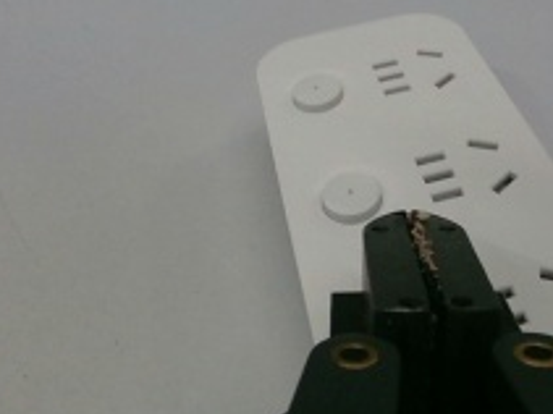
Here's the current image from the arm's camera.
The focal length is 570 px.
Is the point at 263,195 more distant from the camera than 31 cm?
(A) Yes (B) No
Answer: B
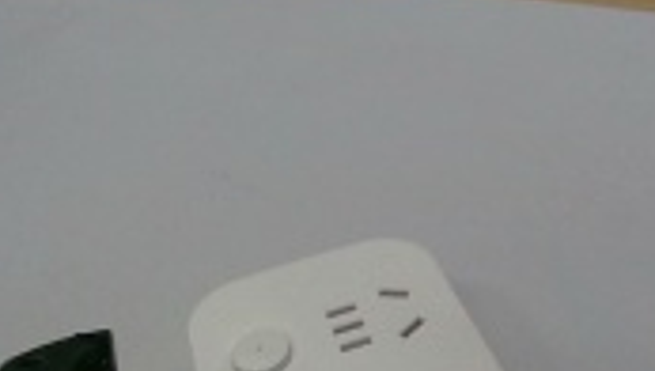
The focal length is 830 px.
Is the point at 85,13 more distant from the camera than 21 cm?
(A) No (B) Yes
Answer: B
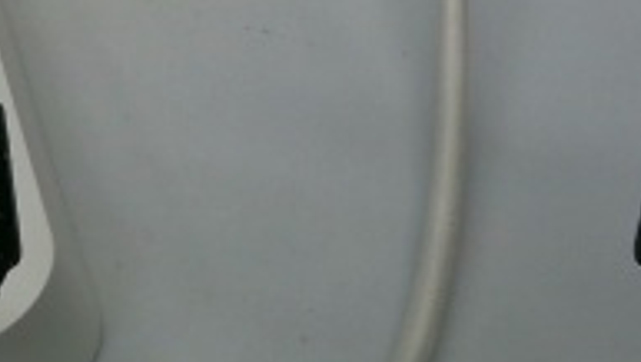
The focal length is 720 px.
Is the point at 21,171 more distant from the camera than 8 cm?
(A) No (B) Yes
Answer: B
